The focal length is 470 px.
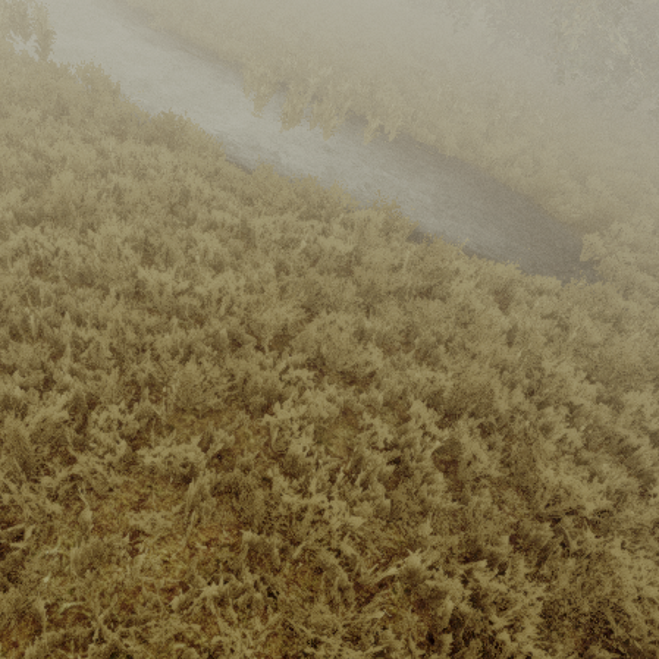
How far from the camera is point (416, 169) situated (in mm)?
11551

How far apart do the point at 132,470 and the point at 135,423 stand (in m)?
0.42

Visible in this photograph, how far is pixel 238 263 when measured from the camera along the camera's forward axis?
641 cm

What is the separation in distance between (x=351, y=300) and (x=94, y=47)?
10.9 meters

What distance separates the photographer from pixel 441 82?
15722 millimetres

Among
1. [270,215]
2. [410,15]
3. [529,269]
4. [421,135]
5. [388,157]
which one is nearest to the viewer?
[270,215]

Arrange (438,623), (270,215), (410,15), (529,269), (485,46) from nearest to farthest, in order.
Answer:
(438,623) → (270,215) → (529,269) → (485,46) → (410,15)

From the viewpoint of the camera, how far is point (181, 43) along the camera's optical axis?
44.9 feet

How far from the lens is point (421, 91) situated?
16258 millimetres

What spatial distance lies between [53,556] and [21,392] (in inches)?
54.0

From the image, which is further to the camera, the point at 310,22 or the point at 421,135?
the point at 310,22

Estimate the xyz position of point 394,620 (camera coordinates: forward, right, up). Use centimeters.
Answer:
(386, 49, -233)

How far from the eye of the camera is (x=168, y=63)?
12.2m

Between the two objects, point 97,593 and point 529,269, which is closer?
point 97,593

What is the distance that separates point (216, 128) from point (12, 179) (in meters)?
4.95

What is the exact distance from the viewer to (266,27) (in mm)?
16544

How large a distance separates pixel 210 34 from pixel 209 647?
15667 millimetres

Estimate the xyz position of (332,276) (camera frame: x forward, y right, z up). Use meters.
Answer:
(6.66, 0.00, 0.74)

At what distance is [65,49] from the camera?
11.0 metres

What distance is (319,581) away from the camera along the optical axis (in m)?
3.87

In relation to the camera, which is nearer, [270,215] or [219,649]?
[219,649]

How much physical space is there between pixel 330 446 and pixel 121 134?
7.17m

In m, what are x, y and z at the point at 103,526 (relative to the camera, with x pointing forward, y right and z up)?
(3.57, -1.82, -1.58)
